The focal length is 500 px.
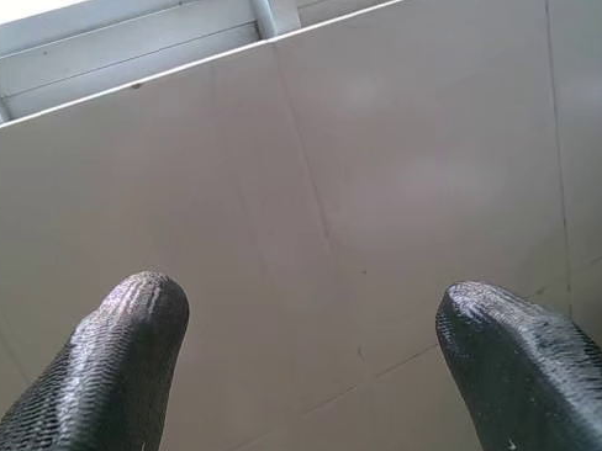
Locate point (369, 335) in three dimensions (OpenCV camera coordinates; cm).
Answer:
(4.8, 7.8, 35.4)

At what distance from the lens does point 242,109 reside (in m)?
0.275

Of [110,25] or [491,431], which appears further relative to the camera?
[110,25]

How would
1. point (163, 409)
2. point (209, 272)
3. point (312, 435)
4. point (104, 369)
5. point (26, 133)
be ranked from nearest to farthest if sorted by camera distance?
point (104, 369) → point (163, 409) → point (26, 133) → point (209, 272) → point (312, 435)

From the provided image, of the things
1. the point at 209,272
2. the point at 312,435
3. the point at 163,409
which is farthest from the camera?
the point at 312,435

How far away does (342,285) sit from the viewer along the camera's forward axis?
0.332 metres

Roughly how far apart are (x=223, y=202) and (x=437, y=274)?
0.552 feet

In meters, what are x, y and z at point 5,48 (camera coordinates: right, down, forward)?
(-0.180, -0.108, 0.301)

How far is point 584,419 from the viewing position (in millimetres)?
61

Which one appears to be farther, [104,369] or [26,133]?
[26,133]

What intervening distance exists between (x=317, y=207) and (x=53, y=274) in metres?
0.154

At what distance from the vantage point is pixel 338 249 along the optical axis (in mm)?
323

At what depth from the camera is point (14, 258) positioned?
25.0 cm

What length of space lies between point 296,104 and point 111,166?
0.350 feet

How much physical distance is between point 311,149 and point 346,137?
0.023 metres

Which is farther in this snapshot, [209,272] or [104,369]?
[209,272]

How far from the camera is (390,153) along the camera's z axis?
319 millimetres

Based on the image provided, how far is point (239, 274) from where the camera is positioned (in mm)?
300

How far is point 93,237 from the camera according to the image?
0.858ft

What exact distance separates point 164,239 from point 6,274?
0.268 ft

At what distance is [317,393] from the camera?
1.152 ft

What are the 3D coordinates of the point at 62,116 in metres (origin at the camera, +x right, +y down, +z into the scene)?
(-0.116, -0.053, 0.241)
